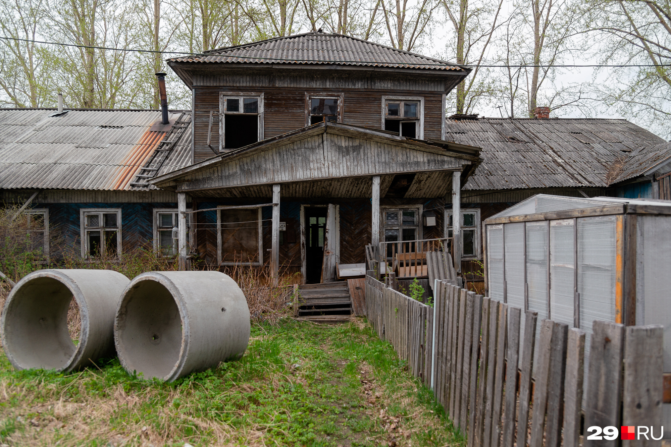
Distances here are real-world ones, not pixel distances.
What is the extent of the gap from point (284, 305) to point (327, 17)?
18259 mm

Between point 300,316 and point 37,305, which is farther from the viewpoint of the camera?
point 300,316

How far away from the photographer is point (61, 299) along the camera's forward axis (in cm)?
606

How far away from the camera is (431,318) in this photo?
4.74 metres

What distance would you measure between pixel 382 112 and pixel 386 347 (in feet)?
27.6

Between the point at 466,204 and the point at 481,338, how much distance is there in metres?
10.8

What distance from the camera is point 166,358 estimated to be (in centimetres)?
572

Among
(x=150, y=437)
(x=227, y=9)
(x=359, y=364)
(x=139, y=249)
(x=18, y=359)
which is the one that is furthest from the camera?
(x=227, y=9)

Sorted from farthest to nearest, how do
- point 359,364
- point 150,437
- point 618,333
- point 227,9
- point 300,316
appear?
point 227,9 > point 300,316 > point 359,364 > point 150,437 > point 618,333

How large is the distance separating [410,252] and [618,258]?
662 centimetres

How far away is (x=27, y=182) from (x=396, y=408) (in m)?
13.1

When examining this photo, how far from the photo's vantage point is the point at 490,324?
314 centimetres

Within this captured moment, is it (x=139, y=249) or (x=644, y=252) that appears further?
(x=139, y=249)

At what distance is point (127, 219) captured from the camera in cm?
1303

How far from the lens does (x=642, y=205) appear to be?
11.7ft

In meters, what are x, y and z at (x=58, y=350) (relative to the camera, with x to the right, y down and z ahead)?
(-4.00, 1.83, 5.75)

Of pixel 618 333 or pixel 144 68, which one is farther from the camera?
pixel 144 68

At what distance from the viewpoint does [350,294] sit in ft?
33.4

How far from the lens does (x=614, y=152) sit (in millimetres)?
15656

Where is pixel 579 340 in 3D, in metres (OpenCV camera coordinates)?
(1.33, 0.64, 2.17)

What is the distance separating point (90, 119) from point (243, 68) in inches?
333

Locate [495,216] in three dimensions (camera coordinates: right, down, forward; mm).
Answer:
(2456, -114, 6125)

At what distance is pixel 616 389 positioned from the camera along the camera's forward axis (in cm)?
196
